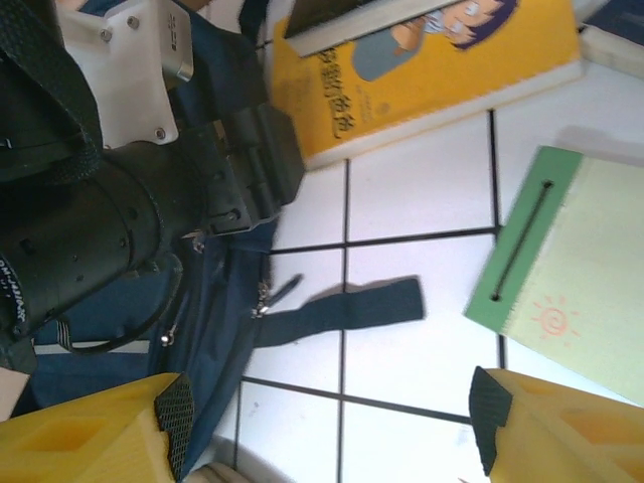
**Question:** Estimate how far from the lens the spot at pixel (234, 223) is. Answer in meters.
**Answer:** 0.23m.

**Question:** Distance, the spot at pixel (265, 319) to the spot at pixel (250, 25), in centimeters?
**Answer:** 28cm.

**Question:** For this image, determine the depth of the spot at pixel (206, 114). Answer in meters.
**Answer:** 0.29m.

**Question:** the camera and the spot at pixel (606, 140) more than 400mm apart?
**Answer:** No.

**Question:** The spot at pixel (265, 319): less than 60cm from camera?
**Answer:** Yes.

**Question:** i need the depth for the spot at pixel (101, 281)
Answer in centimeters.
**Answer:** 16cm.

